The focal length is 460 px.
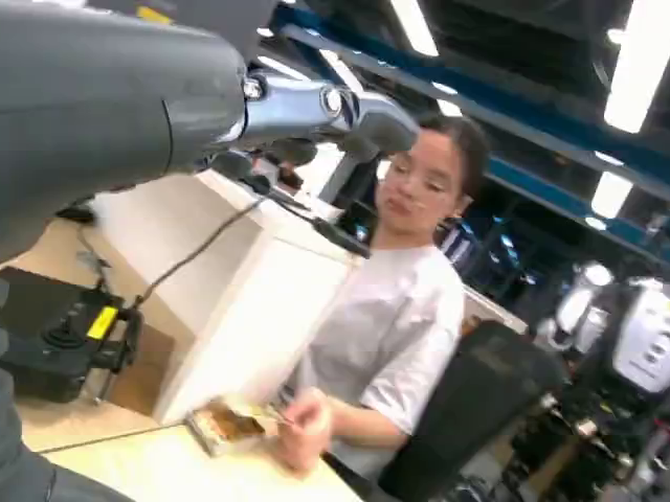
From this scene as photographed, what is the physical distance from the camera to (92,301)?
455 millimetres

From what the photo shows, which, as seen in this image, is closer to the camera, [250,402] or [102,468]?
[102,468]

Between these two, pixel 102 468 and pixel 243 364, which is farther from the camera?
pixel 243 364

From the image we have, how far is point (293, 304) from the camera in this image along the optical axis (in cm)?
52.0

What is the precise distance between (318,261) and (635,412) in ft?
6.73

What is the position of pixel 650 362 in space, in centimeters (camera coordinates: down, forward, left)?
(41.7, 177.1, -117.3)

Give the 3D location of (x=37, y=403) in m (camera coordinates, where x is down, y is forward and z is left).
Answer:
(0.137, 0.386, 0.268)

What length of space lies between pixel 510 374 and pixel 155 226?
25.68 inches

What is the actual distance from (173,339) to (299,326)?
0.647ft

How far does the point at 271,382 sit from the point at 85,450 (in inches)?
9.98

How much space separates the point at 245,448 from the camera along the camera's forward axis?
50.5 cm

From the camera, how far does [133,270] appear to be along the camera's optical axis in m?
0.75

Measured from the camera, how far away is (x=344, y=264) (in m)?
0.55

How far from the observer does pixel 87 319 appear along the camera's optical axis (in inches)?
16.66

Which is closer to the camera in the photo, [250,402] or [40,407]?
[40,407]

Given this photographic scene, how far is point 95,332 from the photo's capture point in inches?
16.09

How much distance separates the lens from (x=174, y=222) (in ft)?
2.35

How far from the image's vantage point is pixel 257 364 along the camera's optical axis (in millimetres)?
538

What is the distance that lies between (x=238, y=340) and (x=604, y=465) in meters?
2.09

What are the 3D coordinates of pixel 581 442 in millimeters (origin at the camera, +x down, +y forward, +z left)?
(826, 2014, -1054)

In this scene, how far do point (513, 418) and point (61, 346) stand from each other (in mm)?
687
